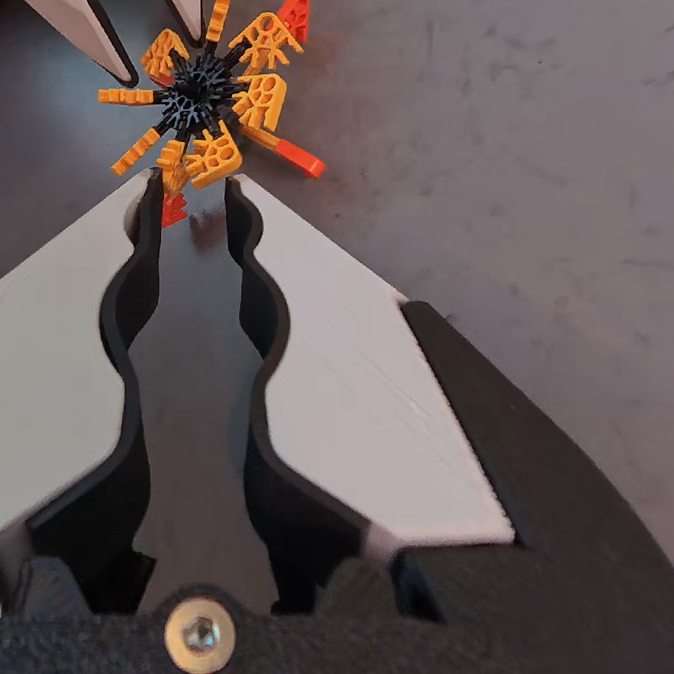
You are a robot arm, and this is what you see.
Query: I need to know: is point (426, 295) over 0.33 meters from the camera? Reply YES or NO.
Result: NO
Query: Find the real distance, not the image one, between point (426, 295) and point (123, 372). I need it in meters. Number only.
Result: 0.083
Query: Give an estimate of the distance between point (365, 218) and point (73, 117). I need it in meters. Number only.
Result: 0.144
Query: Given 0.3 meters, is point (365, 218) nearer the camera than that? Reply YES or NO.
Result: YES
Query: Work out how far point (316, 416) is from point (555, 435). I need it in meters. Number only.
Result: 0.029
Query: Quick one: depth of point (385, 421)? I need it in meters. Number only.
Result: 0.082
